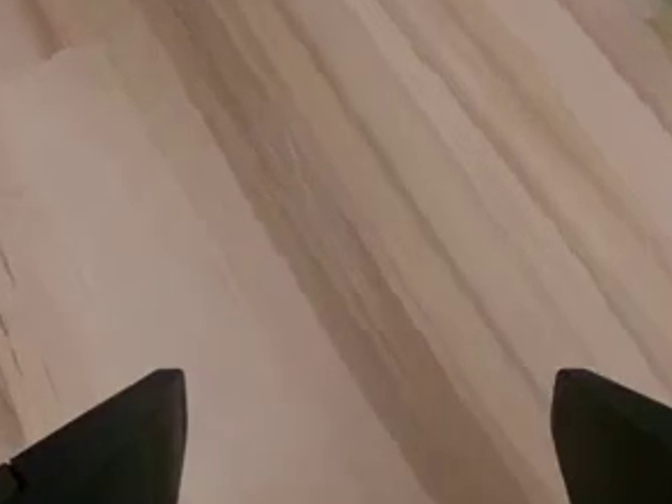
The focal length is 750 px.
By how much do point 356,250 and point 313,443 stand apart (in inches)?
2.73

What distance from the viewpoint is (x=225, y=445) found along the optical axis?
0.822ft

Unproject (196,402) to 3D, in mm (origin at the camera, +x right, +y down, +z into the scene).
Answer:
(-49, 52, 255)

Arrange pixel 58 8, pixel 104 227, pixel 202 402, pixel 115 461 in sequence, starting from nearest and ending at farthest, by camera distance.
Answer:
pixel 115 461
pixel 202 402
pixel 104 227
pixel 58 8

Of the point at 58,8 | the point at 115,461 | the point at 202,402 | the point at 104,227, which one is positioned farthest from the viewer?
the point at 58,8

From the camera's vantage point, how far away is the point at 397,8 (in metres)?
0.299

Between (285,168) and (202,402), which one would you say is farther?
(285,168)

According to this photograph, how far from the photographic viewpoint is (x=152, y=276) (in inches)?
10.63

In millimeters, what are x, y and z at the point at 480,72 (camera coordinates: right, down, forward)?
(55, -68, 288)

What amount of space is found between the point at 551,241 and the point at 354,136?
82mm

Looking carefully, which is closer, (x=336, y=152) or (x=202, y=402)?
(x=202, y=402)

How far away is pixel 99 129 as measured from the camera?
0.290 metres

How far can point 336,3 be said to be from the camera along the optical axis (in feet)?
0.986

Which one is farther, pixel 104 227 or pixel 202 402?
pixel 104 227

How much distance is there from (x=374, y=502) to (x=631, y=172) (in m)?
0.148

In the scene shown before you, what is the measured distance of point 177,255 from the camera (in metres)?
0.272

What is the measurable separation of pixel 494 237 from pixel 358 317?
56 millimetres

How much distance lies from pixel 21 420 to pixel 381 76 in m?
0.183

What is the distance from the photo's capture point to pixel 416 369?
10.04 inches

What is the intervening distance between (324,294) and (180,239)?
58 millimetres

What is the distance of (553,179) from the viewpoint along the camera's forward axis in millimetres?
273

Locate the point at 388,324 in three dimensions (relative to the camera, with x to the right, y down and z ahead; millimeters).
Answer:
(18, 25, 260)

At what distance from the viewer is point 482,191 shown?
0.273 m
